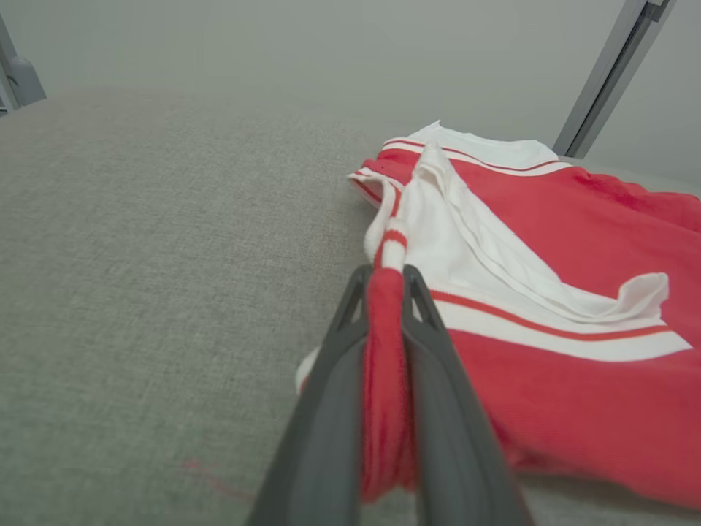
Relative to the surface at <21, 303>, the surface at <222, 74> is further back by 47.1 centimeters.
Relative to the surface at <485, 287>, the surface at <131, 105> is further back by 17.9 centimeters.
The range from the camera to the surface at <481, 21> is 49.6 centimeters.
